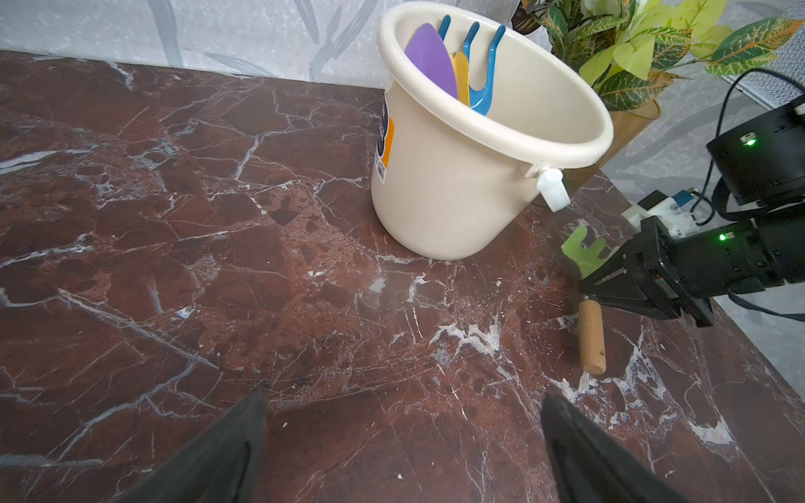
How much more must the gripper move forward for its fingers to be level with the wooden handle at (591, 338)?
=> 6.8 in more.
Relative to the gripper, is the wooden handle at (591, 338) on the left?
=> No.
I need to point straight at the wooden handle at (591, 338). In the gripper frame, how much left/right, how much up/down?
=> Move the gripper 8.3 in right and 5.3 in down.
